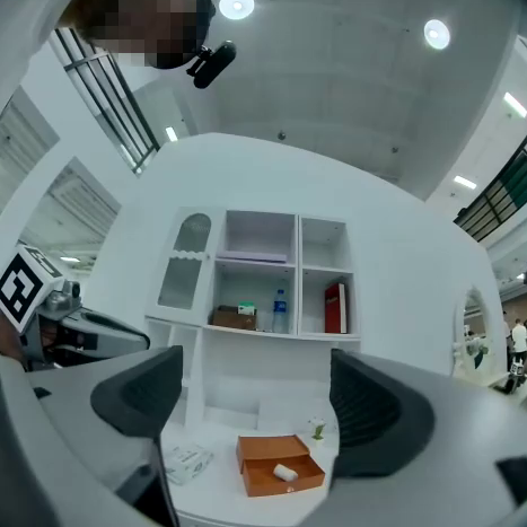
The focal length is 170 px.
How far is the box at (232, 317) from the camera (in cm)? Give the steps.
Physical size ≈ 19.8 cm
Endpoints: (213, 315), (255, 320)
Size in the image = √((255 − 213)² + (320 − 315)²) = 42 px
Distance from the camera = focal length × physical size / size in the image = 170 × 19.8 / 42 = 80.1 cm
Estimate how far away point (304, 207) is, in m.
1.287
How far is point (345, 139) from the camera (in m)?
3.634
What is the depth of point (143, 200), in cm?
157.7
